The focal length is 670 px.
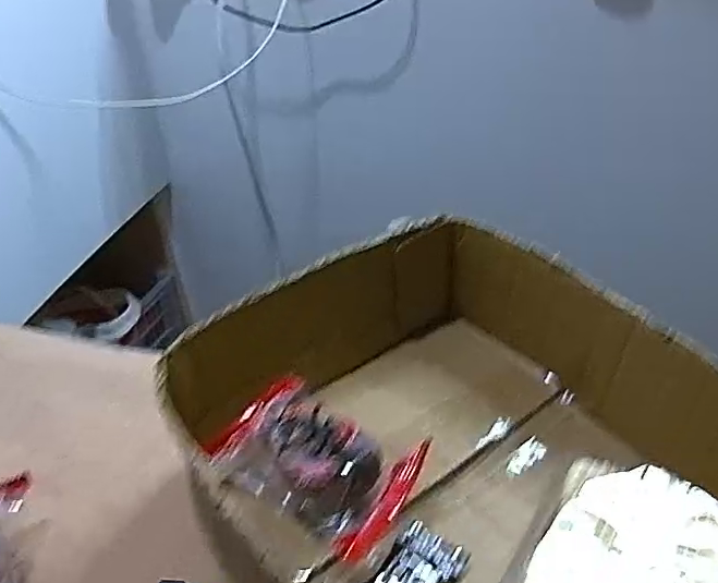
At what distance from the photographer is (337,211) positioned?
74.4cm

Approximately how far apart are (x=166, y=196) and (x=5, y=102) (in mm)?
292

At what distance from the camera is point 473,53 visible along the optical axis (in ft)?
1.931

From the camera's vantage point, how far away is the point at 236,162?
0.752 metres

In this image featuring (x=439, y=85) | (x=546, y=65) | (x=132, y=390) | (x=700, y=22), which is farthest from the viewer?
(x=439, y=85)

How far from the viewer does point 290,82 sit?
0.669 meters

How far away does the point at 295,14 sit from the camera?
0.620m

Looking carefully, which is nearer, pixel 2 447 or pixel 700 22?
pixel 2 447

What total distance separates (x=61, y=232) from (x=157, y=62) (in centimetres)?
22.2

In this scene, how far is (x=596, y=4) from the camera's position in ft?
1.705

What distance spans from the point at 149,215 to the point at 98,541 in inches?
24.37

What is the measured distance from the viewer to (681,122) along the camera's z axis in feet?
1.787

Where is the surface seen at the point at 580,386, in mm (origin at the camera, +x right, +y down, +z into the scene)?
(101, 39, 292)

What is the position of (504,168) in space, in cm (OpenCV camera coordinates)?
(14.2, -12.3, 64.1)

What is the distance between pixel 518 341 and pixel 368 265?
0.080 metres

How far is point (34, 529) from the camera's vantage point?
0.844 feet

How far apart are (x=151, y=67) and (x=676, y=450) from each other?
66.1cm

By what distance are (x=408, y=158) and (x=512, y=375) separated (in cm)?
40.4

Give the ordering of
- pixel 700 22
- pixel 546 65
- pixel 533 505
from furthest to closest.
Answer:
pixel 546 65 → pixel 700 22 → pixel 533 505

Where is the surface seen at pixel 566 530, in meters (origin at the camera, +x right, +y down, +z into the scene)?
(0.071, 0.076, 0.207)

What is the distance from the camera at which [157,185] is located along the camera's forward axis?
781 millimetres

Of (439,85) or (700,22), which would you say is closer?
(700,22)

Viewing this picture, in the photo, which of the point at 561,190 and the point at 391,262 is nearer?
the point at 391,262
